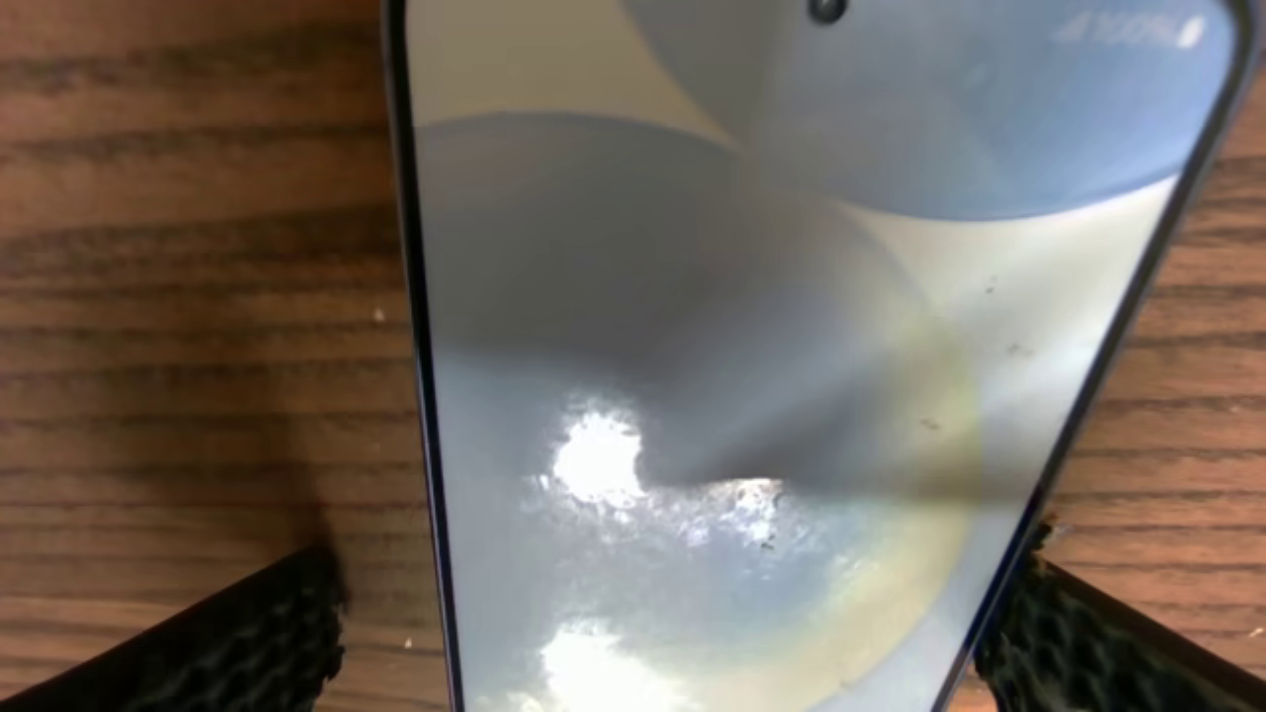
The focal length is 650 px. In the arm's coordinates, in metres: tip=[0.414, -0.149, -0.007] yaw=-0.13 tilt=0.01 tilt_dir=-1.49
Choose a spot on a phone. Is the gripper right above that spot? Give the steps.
Phone: pixel (788, 220)
Spot straight below the gripper: (628, 584)
Gap right in the image ≈ 0.015 m
Gap up in the image ≈ 0.056 m
Image right, in the arm's axes = (cos(yaw), sin(yaw)) = (cos(-0.13), sin(-0.13)) = (0.992, -0.130)
Image up, in the arm's axes = (-sin(yaw), cos(yaw)) = (0.130, 0.992)
Move = gap right * image right + gap up * image up = 0.015 * (0.992, -0.130) + 0.056 * (0.130, 0.992) = (0.022, 0.054) m
New position = tip + move = (0.414, -0.149) + (0.022, 0.054) = (0.436, -0.095) m
Distance to move = sqrt(0.022^2 + 0.054^2) = 0.058 m
Lined up (within 0.02 m)? 0.058 >= 0.02, so no
